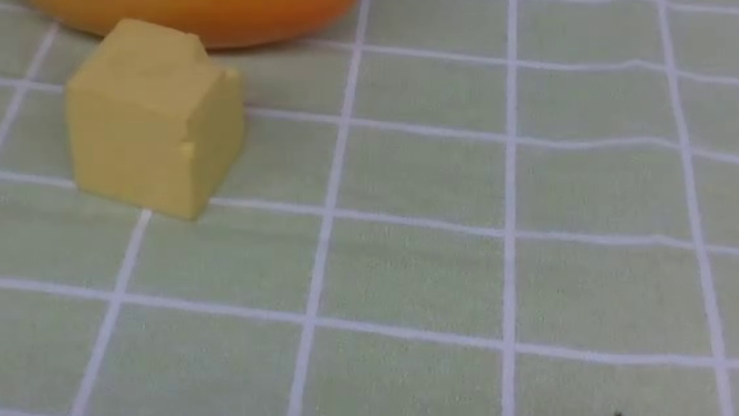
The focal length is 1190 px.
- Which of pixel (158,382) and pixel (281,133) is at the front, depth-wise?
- pixel (158,382)
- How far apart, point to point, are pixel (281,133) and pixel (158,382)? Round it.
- 0.10 meters
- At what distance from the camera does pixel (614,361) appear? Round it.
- 0.28 meters
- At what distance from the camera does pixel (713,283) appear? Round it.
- 0.30 meters
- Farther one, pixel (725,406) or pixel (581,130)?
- pixel (581,130)
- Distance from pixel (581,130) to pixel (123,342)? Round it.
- 0.15 meters
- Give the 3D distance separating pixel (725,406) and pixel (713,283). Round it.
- 0.04 meters
